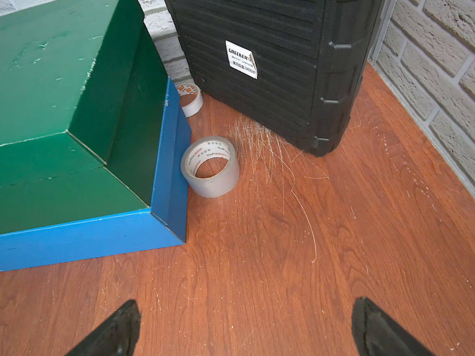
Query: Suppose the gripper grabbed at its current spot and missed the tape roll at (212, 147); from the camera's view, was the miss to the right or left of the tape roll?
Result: right
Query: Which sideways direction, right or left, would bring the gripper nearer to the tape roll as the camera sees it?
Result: left
